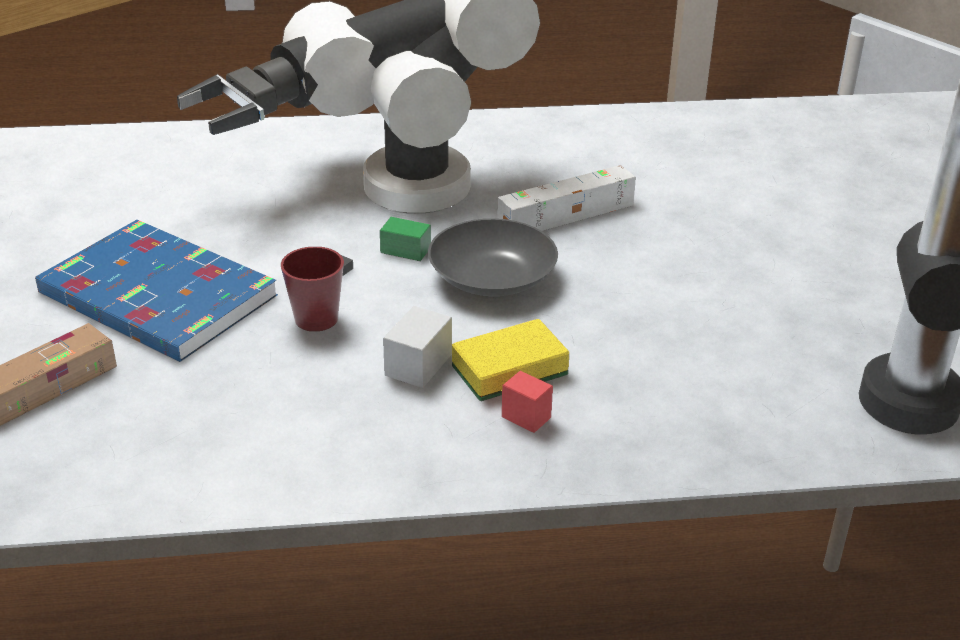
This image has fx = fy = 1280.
farther one between the sponge at x=509, y=357 and pixel x=440, y=62: pixel x=440, y=62
pixel x=897, y=303 depth estimate: 4.9 ft
distance from the block at x=527, y=401 to the sponge at x=509, y=357: 0.3 ft
the box at x=417, y=346 camera range: 4.4 ft
sensor-to-pixel x=575, y=421 distance: 4.3 ft
pixel x=897, y=303 → pixel x=575, y=421 length: 1.5 ft
3D dist the bowl at x=492, y=256 to pixel x=312, y=29: 1.2 ft
